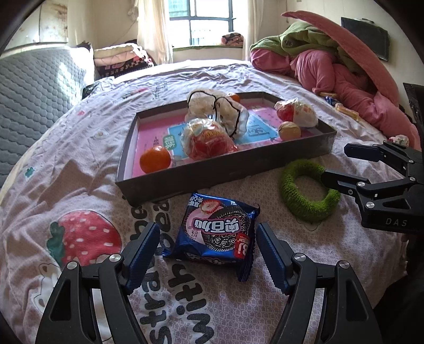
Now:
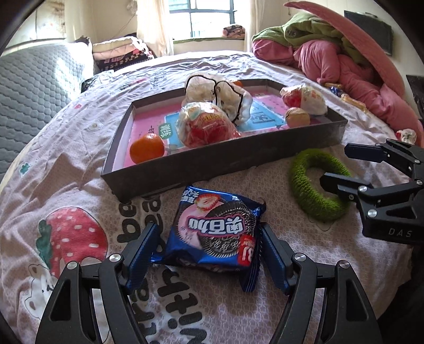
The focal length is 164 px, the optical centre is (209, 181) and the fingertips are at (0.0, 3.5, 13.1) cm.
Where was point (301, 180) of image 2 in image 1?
[289, 187]
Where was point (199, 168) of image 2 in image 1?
[201, 178]
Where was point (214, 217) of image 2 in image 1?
[215, 218]
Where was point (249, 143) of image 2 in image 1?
[245, 156]
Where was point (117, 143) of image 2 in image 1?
[126, 153]
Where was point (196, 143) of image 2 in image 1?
[199, 156]
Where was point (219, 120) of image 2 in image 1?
[219, 135]
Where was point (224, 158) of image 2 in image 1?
[223, 169]
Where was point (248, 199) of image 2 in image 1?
[244, 204]
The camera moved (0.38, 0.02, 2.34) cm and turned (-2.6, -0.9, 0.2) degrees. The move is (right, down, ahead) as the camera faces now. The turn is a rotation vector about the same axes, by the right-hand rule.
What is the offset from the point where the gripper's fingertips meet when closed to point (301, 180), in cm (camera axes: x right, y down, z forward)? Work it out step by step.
Same point in image 1: (289, 187)
Lens distortion: too large to triangulate
Estimated depth ≈ 12.2 cm
Right of the camera ≈ 7.7 cm
Down from the camera ≈ -0.1 cm
From the fingertips = (right, down, depth) - fingertips = (7.7, -0.1, 12.2) - (0.0, 3.5, 13.1) = (7.7, -3.6, -0.9) cm
Would closing now pinch that exact spot? no
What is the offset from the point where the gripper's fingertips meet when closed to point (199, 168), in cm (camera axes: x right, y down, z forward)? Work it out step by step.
Same point in image 1: (201, 178)
Lens distortion: small
Without the rotation = (201, 178) rotated by (2.6, 0.9, -0.2) degrees = (204, 171)
Disparity in x = 204 - 199 = 5 px, too small to triangulate
Estimated depth ≈ 14.0 cm
Right of the camera = (x - centre x) * depth / focal length = (199 - 209) * 14.0 / 164 = -0.9 cm
Down from the camera = (y - centre y) * depth / focal length = (168 - 181) * 14.0 / 164 = -1.1 cm
From the fingertips = (right, down, depth) - fingertips = (-0.9, -1.1, 14.0) - (0.0, 3.5, 13.1) = (-0.9, -4.6, 0.9) cm
Would closing now pinch that exact spot? no
